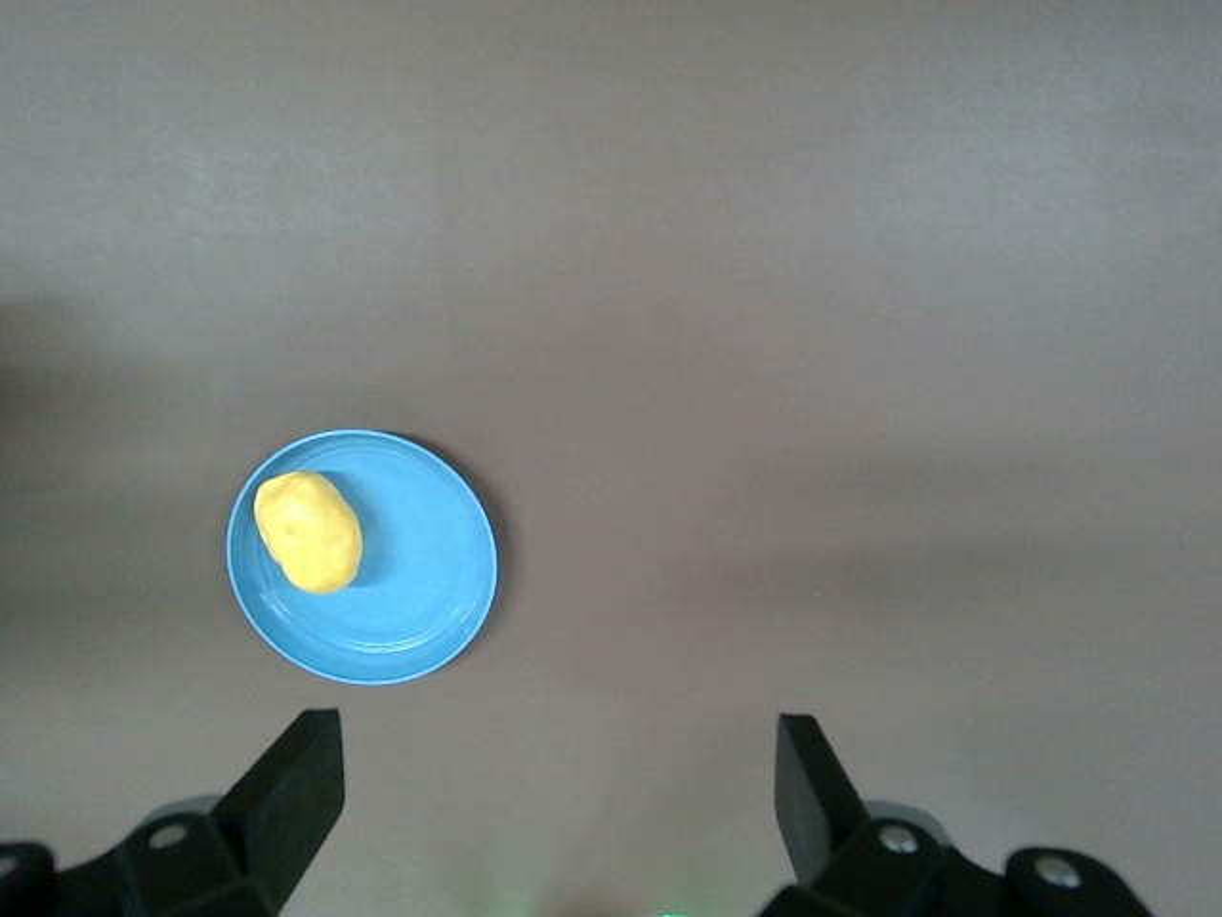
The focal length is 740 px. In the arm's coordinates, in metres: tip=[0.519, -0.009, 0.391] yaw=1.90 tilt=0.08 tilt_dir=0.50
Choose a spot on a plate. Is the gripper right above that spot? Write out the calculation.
Plate: at (417, 600)
Spot straight below the gripper: (588, 441)
Error right in the image ≈ -0.135 m
Error up in the image ≈ -0.122 m
Image right, in the arm's axes = (cos(yaw), sin(yaw)) = (cos(1.90), sin(1.90)) = (-0.323, 0.946)
Image up, in the arm's axes = (-sin(yaw), cos(yaw)) = (-0.946, -0.323)
Move = error right × image right + error up × image up = -0.135 × (-0.323, 0.946) + (-0.122) × (-0.946, -0.323) = (0.159, -0.088) m
Goal = tip + move = (0.519, -0.009) + (0.159, -0.088) = (0.678, -0.097) m
Distance to move = √(0.159² + (-0.088)²) = 0.182 m
Lined up (within 0.02 m)? 0.182 ≥ 0.02, so no
